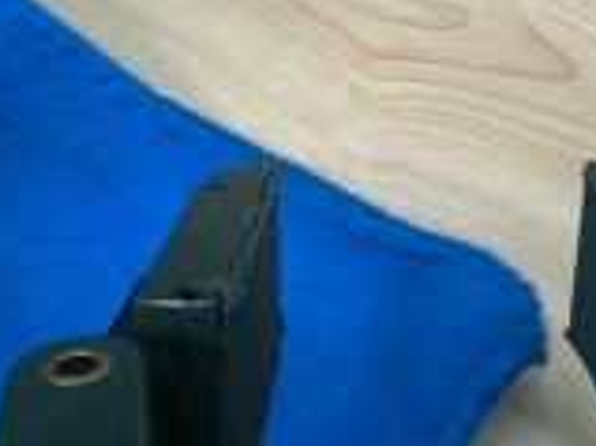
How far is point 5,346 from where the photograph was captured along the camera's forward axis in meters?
0.14

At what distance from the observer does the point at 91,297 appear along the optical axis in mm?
145

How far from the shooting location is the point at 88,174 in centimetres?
16.4

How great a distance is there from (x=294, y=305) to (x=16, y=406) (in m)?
0.07

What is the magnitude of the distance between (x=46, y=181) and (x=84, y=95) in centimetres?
2.0

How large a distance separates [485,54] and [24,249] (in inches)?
3.82

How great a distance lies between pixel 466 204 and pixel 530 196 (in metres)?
0.01

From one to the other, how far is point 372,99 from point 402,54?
1.2 centimetres

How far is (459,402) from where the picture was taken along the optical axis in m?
0.13

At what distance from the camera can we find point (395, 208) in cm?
14.9

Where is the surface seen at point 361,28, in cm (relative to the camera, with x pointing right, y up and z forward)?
(1.4, 4.1, 17.0)

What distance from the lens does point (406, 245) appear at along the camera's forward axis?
0.468 ft

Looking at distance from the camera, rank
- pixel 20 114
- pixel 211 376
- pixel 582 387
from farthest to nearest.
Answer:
pixel 20 114, pixel 582 387, pixel 211 376

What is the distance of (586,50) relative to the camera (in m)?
0.16

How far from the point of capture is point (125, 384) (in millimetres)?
66

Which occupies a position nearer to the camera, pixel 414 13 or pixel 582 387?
pixel 582 387

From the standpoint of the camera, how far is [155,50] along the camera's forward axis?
0.18 m

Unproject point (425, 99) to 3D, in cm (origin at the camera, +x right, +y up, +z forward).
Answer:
(2.5, 2.5, 15.9)

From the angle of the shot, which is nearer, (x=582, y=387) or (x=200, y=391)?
(x=200, y=391)

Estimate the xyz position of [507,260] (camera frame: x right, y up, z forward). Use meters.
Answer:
(0.037, -0.006, 0.140)

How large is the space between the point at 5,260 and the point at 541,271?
98 millimetres

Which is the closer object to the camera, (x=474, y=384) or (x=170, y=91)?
(x=474, y=384)

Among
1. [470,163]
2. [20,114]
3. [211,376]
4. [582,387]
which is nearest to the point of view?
[211,376]
